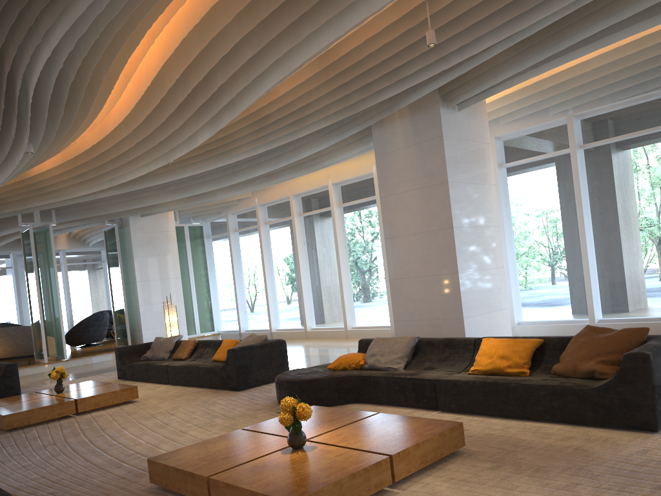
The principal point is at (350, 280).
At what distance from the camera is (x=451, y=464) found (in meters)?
3.87

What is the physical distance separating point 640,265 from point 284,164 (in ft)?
20.1

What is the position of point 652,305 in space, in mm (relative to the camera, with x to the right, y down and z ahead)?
(4542, 371, 8593)

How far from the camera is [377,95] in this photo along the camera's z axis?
7.20m

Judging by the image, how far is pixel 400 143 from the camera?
829cm

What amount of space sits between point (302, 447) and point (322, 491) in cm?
81

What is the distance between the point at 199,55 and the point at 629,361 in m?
5.33

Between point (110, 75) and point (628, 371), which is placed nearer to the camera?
point (628, 371)

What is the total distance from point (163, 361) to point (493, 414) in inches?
256

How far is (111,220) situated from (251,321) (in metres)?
4.54

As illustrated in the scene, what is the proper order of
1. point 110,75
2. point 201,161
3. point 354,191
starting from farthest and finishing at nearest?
1. point 354,191
2. point 201,161
3. point 110,75

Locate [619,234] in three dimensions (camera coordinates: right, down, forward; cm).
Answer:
(416, -72, 884)

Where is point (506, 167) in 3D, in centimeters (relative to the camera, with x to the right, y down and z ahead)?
(275, -199, 1007)

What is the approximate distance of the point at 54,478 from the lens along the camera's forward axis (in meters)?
4.57

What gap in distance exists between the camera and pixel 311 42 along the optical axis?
17.9 ft

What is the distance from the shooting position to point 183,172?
10.4 meters

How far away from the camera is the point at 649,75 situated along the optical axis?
7.83m

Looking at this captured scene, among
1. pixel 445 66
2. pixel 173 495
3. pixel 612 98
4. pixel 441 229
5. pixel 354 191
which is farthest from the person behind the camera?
pixel 354 191

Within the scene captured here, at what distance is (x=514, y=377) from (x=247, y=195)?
36.6ft

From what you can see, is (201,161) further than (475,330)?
Yes

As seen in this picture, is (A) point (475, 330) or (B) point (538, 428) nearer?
(B) point (538, 428)

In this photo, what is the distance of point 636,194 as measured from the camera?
8.62 metres

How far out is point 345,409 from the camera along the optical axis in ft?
16.1
